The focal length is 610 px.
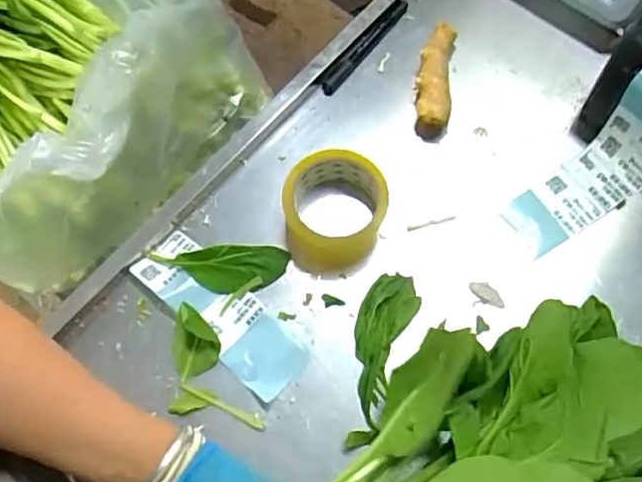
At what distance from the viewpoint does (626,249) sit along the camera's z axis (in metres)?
0.565

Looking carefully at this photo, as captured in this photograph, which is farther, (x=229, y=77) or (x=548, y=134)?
(x=229, y=77)

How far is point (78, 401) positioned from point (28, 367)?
0.038 m

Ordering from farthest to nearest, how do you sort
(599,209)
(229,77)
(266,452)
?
1. (229,77)
2. (599,209)
3. (266,452)

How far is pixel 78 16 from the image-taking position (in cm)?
62.7

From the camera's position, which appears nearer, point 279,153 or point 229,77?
point 279,153

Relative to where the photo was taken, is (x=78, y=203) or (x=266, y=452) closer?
(x=266, y=452)

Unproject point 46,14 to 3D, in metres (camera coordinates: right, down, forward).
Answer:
(-0.284, -0.234, 0.626)

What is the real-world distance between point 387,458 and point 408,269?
18.3cm

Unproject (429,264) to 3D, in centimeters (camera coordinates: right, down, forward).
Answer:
(10.2, 2.3, 57.0)

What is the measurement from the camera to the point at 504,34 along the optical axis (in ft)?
2.150

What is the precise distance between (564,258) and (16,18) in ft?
2.041

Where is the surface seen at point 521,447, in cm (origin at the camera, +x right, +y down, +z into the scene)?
(15.0, 15.5, 45.3)

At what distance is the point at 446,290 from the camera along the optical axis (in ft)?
1.830

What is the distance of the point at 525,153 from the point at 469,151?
0.056 m

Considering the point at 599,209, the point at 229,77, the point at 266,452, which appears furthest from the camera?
the point at 229,77

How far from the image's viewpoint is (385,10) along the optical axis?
66.3cm

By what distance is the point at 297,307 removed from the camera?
561mm

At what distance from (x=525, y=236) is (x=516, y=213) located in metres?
0.025

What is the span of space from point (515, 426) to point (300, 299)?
8.48 inches

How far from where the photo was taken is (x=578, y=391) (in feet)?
1.479

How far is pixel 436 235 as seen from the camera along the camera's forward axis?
0.580 meters

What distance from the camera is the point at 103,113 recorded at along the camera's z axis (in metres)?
0.569
